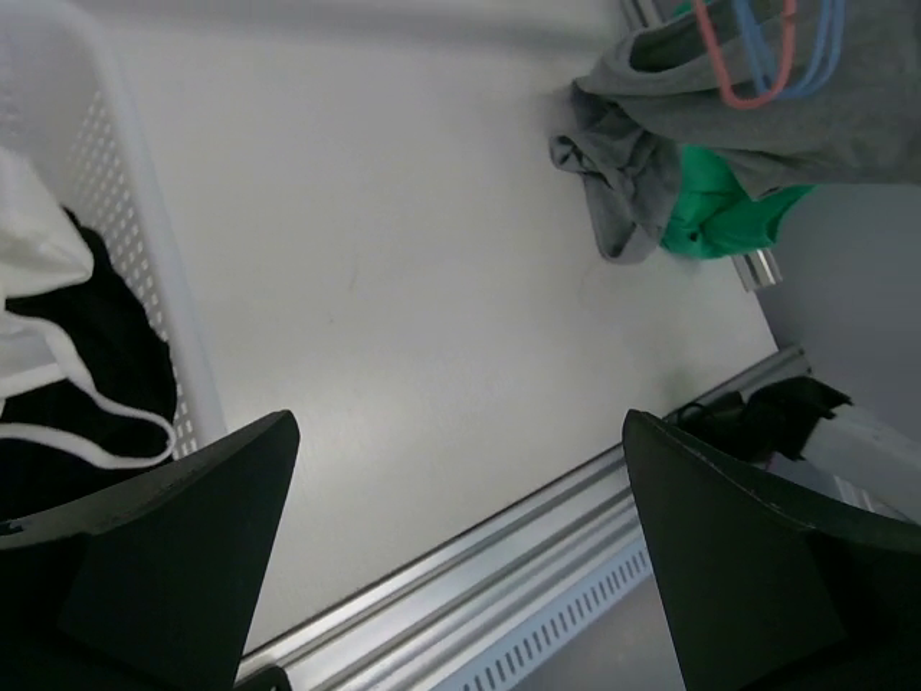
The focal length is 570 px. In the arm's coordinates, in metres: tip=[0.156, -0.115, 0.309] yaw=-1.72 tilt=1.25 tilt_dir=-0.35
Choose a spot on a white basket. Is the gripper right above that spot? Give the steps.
White basket: pixel (68, 114)
Spot straight below the gripper: (243, 488)
Gap right in the image ~ -0.139 m
Gap up in the image ~ 0.217 m
Image right, in the arm's axes = (cos(yaw), sin(yaw)) = (cos(-1.72), sin(-1.72)) = (-0.149, -0.989)
Image up, in the arm's axes = (-sin(yaw), cos(yaw)) = (0.989, -0.149)
Move = gap right * image right + gap up * image up = -0.139 * (-0.149, -0.989) + 0.217 * (0.989, -0.149) = (0.235, 0.105) m
Goal = tip + move = (0.156, -0.115) + (0.235, 0.105) = (0.391, -0.010) m
Length of the move = sqrt(0.235**2 + 0.105**2) = 0.257 m
Lined up (within 0.02 m)? 0.257 >= 0.02, so no
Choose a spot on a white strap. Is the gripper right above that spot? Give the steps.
White strap: pixel (59, 341)
Spot straight below the gripper: (243, 488)
Gap right in the image ~ -0.109 m
Gap up in the image ~ 0.053 m
Image right, in the arm's axes = (cos(yaw), sin(yaw)) = (cos(-1.72), sin(-1.72)) = (-0.149, -0.989)
Image up, in the arm's axes = (-sin(yaw), cos(yaw)) = (0.989, -0.149)
Move = gap right * image right + gap up * image up = -0.109 * (-0.149, -0.989) + 0.053 * (0.989, -0.149) = (0.069, 0.100) m
Goal = tip + move = (0.156, -0.115) + (0.069, 0.100) = (0.225, -0.015) m
Length of the move = sqrt(0.069**2 + 0.100**2) = 0.121 m
Lined up (within 0.02 m)? 0.121 >= 0.02, so no
